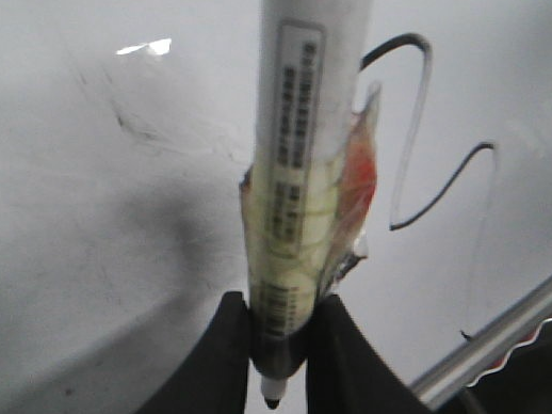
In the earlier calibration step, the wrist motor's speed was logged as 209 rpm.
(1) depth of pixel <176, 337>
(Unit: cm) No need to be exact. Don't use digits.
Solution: Sixteen centimetres
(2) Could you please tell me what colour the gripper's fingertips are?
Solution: Black
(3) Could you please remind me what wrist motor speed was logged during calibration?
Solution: 209 rpm
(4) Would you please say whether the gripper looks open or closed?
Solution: The gripper looks closed, with its fingertips close together.
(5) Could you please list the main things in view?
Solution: Gripper fingertips, a long printed object, thin bent wire-like pieces, a metallic strip, a pale surface
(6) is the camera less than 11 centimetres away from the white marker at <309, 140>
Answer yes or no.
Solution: Yes
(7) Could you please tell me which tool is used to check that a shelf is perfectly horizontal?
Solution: A spirit level
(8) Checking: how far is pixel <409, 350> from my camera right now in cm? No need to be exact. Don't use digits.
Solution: Twenty-three centimetres
